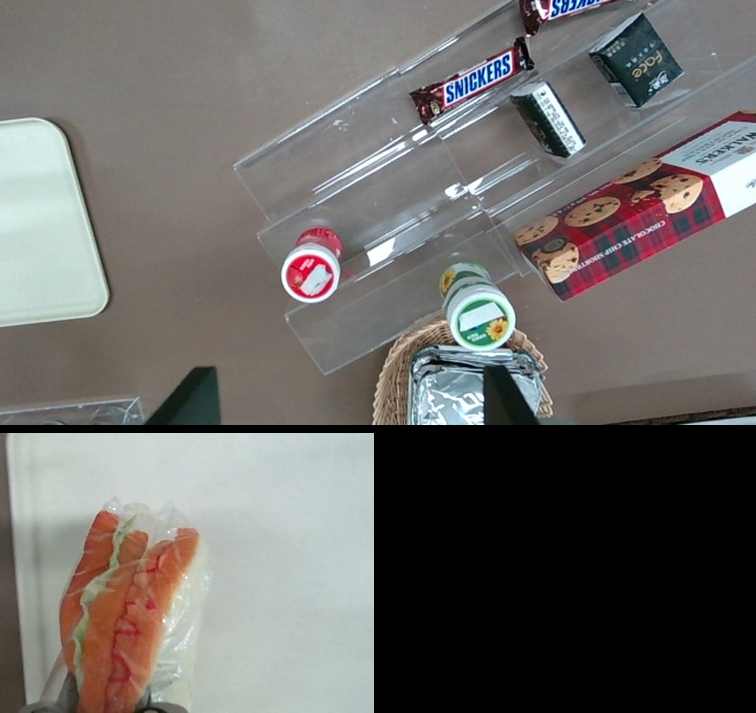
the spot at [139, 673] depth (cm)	12.9
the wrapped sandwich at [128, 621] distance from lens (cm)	13.9
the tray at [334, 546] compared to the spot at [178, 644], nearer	spot at [178, 644]
